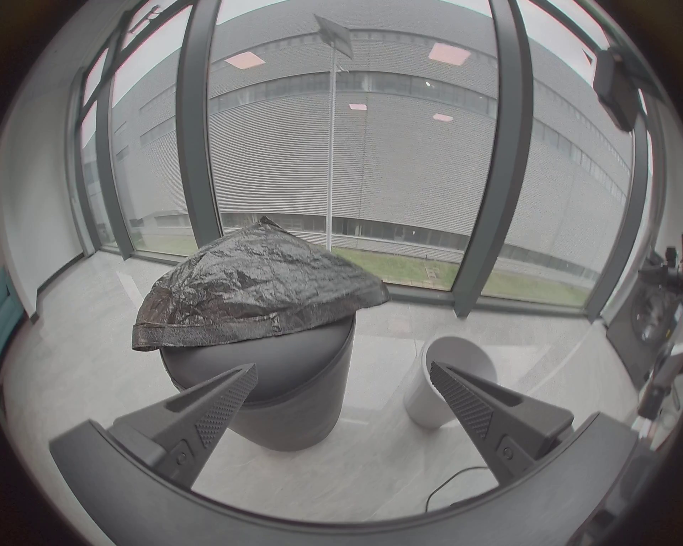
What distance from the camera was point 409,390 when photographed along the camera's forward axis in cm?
49.0

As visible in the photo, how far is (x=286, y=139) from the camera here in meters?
0.690

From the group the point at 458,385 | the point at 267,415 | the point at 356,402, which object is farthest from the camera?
the point at 356,402

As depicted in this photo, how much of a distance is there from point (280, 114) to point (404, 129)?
0.536 m

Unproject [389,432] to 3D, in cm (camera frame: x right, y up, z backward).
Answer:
(14.4, -47.7, -44.5)

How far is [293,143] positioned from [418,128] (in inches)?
20.93

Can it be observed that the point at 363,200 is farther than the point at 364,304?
Yes

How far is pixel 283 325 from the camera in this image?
0.214 m

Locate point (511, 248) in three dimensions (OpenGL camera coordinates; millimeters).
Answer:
(894, 139, -759)

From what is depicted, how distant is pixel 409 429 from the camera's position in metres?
0.449

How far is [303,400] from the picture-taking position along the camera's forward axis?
18.6cm

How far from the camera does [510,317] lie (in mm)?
859

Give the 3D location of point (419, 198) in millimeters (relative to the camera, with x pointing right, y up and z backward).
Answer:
(343, 334, -745)

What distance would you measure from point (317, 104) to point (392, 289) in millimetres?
958

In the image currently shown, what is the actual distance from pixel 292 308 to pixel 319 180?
0.722m

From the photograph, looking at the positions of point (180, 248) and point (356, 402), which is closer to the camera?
point (356, 402)

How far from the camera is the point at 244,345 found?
19.1 centimetres

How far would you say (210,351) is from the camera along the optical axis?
0.582 ft

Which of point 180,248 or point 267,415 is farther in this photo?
point 180,248

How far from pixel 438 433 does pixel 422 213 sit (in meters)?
0.856

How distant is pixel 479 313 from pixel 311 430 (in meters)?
1.042

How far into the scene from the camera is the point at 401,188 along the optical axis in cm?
73.7

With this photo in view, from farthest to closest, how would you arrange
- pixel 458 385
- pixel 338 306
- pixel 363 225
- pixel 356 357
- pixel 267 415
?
pixel 363 225 → pixel 356 357 → pixel 338 306 → pixel 267 415 → pixel 458 385
